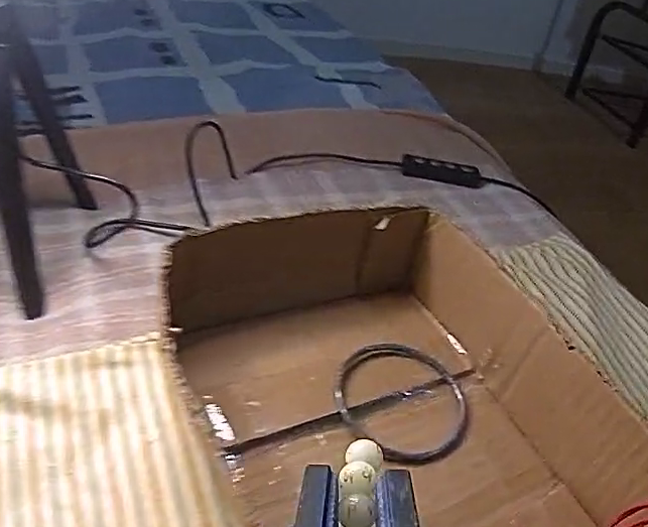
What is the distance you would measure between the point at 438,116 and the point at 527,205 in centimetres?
17.9

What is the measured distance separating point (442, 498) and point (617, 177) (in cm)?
140.6

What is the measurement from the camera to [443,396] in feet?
1.047

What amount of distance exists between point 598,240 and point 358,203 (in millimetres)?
895

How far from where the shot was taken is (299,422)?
289mm

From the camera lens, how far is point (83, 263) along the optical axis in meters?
0.369

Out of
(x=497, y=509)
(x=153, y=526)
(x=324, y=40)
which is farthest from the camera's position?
(x=324, y=40)

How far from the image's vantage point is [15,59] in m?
0.309

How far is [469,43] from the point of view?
1906 millimetres

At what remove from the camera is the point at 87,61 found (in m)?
0.676

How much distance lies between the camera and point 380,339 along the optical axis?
0.345 metres

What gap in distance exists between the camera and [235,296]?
0.329 m

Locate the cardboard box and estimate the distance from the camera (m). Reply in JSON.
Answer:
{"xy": [526, 365], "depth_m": 0.307}

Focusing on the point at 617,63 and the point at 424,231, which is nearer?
the point at 424,231

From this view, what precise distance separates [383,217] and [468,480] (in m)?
0.151

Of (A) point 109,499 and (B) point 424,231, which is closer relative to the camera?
(A) point 109,499

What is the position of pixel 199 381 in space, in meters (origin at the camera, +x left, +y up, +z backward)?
(0.062, -0.057, -0.299)

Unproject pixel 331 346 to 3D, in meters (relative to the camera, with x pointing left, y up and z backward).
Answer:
(-0.004, -0.044, -0.334)
